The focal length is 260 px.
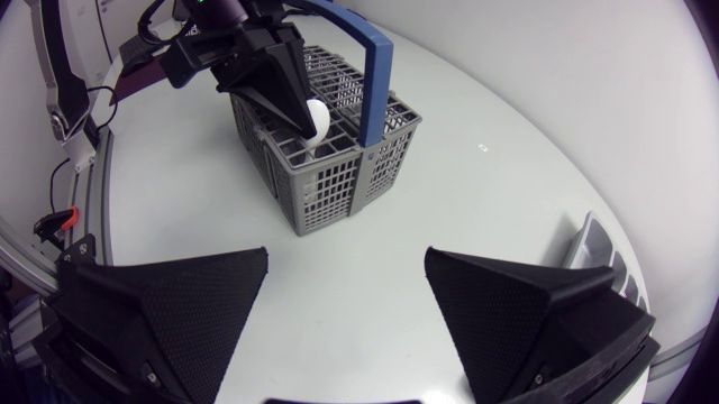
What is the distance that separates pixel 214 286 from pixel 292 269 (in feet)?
0.69

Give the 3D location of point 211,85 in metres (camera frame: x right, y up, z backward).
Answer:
(-0.298, 0.225, -0.465)

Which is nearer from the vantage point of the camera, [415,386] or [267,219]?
[415,386]

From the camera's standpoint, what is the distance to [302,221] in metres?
0.26

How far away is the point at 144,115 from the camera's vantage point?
1.301 feet

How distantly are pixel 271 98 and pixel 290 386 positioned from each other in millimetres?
258

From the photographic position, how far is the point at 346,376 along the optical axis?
197 mm

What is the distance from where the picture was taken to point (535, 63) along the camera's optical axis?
0.45m

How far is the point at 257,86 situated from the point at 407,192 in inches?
9.33

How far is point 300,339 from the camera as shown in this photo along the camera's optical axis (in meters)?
0.22

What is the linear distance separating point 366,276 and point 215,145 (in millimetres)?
297

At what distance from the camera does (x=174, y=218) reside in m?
0.28

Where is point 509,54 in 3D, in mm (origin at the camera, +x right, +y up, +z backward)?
(418, 352, -503)

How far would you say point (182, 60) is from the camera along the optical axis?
4.67 inches

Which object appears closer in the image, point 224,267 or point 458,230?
point 224,267

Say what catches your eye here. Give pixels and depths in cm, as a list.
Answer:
- white utensil (316, 117): 19.3 cm

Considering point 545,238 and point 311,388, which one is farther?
point 545,238

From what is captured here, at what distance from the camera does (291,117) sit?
0.19m
